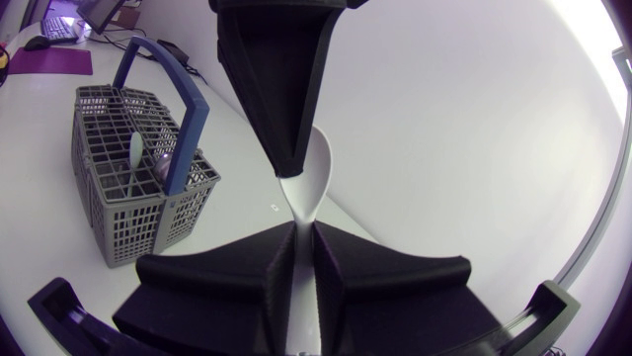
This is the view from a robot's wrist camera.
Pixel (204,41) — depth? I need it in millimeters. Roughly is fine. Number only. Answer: 903
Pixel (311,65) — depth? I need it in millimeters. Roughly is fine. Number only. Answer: 90
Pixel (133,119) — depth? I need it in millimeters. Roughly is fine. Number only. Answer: 213
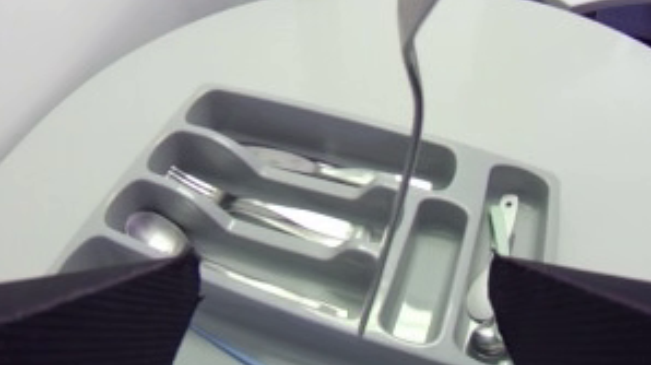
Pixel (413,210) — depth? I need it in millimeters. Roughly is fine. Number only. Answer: 380
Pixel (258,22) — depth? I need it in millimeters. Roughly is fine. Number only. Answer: 684
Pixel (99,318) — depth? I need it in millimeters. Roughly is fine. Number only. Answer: 70
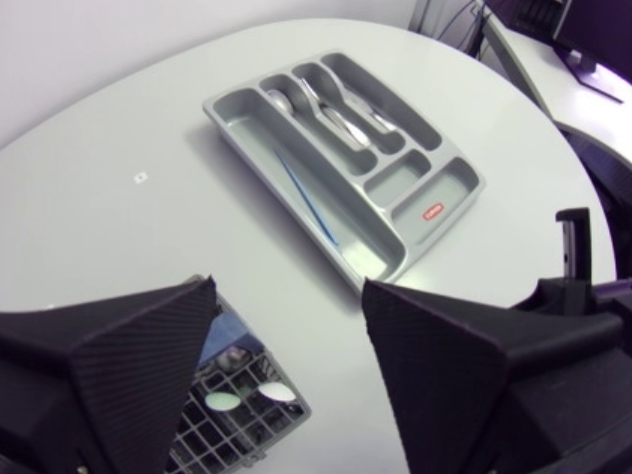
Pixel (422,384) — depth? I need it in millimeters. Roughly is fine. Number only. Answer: 72
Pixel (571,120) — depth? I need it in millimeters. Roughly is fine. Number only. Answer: 693
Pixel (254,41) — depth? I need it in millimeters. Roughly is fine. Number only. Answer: 628
